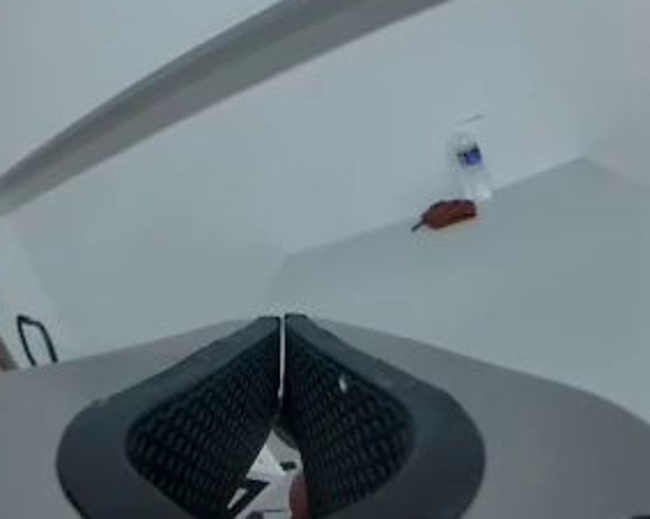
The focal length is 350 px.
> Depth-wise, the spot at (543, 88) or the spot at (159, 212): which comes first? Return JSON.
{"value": "spot at (543, 88)"}
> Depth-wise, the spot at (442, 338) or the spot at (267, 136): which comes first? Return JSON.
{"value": "spot at (442, 338)"}
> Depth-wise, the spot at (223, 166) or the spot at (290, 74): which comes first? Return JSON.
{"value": "spot at (290, 74)"}
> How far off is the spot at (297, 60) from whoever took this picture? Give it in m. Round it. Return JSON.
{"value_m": 0.82}
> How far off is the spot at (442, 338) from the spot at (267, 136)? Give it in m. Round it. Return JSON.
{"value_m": 0.68}
